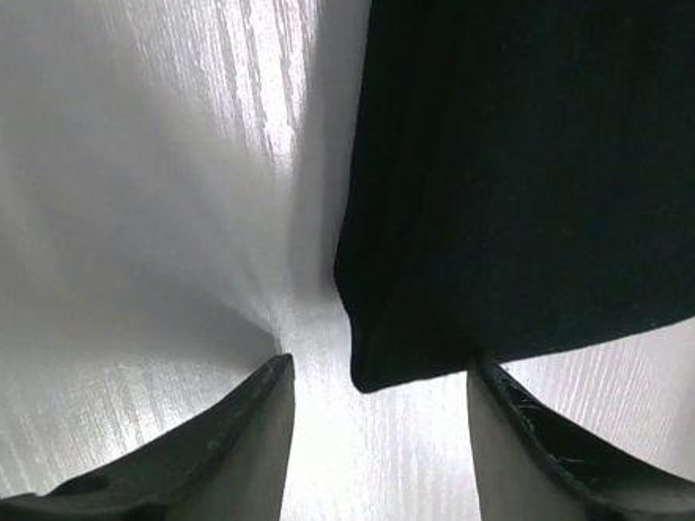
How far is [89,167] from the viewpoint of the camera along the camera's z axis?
0.334ft

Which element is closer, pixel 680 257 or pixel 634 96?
pixel 634 96

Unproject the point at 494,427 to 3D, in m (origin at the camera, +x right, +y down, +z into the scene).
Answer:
(0.026, 0.030, 0.107)

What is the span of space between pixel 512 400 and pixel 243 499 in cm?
4.9

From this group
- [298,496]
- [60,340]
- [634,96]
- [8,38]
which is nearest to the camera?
[8,38]

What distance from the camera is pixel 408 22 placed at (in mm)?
114

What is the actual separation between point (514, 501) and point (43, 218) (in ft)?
0.287

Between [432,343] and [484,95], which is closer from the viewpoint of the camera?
[484,95]

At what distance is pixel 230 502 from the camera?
8.6 cm

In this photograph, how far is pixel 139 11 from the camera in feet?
0.312

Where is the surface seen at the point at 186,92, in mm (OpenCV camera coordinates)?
(-26, -28, 103)

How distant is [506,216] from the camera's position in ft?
0.467

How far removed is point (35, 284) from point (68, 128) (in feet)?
0.091

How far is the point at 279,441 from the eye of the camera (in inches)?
4.82

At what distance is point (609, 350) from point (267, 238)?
152 mm

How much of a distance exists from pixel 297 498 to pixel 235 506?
9.0 cm

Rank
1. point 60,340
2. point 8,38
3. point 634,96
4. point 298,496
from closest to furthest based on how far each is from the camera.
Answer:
point 8,38
point 60,340
point 634,96
point 298,496

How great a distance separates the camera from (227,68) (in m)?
0.104

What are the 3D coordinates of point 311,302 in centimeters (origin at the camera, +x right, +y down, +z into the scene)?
(-0.8, 0.9, 13.8)

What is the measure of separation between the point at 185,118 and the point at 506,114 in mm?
65

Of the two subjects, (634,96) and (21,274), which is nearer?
(21,274)

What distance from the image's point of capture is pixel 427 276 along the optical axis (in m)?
0.141

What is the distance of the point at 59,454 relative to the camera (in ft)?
0.413
